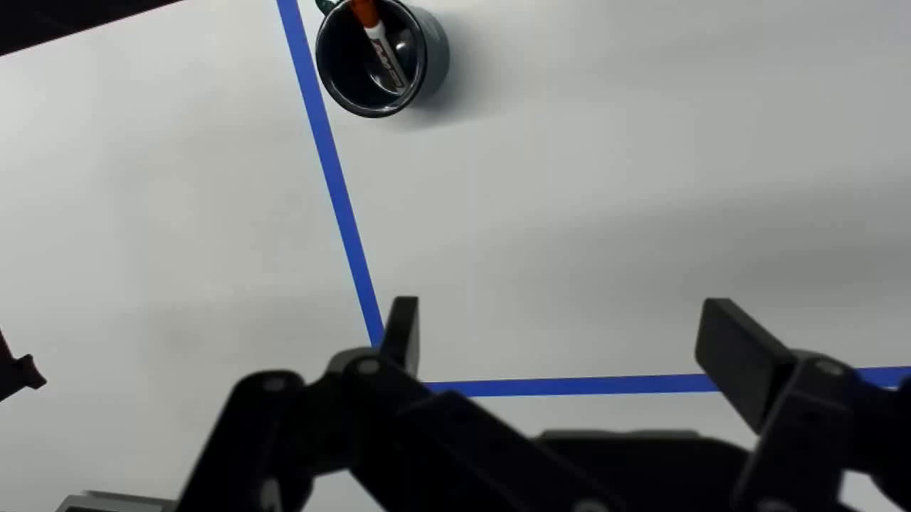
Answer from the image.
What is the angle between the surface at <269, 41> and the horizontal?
0 deg
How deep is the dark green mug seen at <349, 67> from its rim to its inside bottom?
8.0 centimetres
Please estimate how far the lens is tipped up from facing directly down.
26 deg
